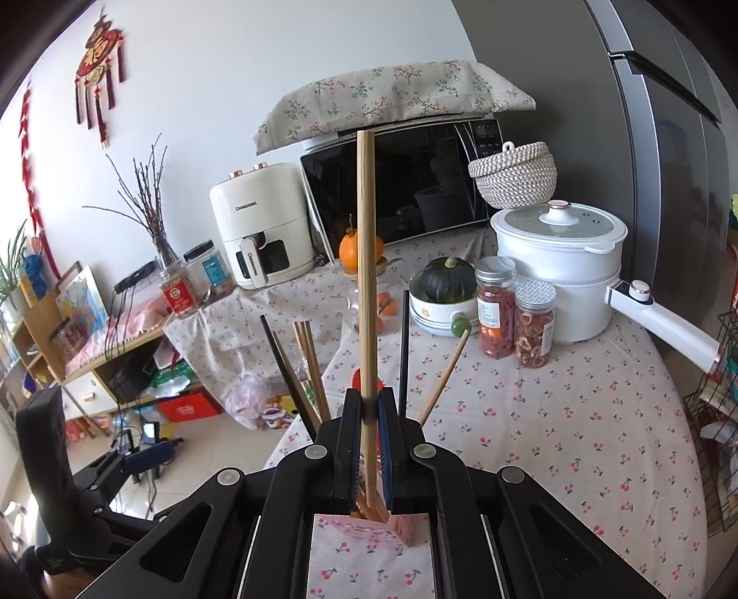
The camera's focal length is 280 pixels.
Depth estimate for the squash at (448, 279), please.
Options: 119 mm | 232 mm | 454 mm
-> 454 mm
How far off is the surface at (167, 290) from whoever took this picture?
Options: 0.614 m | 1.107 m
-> 0.614 m
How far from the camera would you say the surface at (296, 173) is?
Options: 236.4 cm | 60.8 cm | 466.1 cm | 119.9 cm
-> 60.8 cm
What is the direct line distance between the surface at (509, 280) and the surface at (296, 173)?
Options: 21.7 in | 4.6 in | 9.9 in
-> 21.7 in
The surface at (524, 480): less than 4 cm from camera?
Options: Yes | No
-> No
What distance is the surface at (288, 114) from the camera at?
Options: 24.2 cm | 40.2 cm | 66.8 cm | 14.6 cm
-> 40.2 cm
